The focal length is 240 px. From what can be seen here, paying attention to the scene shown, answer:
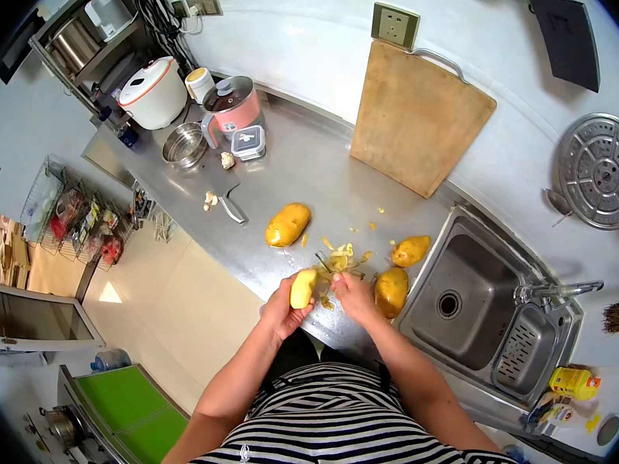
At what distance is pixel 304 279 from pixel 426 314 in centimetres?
53.3

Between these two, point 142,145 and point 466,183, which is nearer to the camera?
point 466,183

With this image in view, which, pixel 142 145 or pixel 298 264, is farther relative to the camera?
pixel 142 145

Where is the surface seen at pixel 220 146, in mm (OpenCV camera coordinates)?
(-300, -289, 728)

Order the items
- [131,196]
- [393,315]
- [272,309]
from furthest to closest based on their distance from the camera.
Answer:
[131,196]
[393,315]
[272,309]

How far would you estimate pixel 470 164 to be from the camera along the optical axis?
45.5cm

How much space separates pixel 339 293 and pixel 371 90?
431mm

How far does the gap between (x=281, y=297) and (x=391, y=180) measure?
0.459 meters

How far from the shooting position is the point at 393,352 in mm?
359

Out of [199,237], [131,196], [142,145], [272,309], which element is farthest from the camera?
[131,196]

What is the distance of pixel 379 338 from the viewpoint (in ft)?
1.255

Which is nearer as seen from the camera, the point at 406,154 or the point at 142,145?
the point at 406,154

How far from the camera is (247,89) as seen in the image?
608mm

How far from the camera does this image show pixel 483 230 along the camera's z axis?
0.574 metres

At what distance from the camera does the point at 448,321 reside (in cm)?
69.8

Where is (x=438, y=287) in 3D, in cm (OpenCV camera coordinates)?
(44.6, 19.2, 72.6)

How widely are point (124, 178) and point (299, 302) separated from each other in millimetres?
1595

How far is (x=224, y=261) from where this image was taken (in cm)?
60.9

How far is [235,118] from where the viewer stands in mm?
638

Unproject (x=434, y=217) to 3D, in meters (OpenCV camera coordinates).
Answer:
(0.369, -0.042, 0.639)

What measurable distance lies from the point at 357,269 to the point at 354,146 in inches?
12.74

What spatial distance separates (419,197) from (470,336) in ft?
1.754

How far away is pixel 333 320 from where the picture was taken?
0.547m
